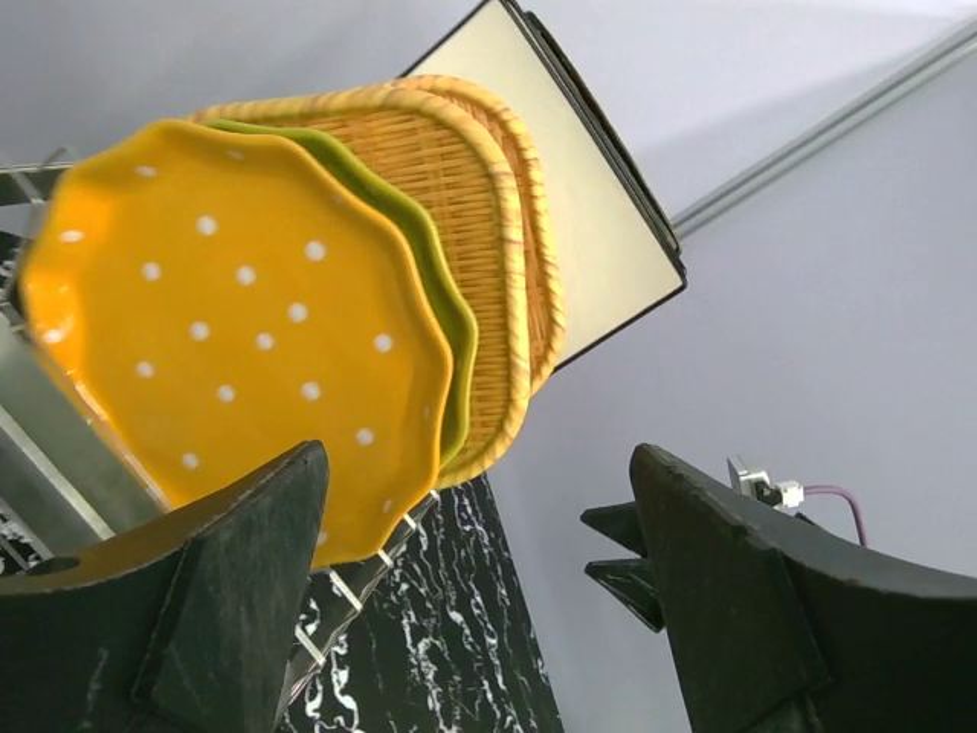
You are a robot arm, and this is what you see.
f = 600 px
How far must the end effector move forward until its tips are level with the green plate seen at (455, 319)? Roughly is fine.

Around 10 centimeters to go.

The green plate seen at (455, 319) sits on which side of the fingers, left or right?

That's left.

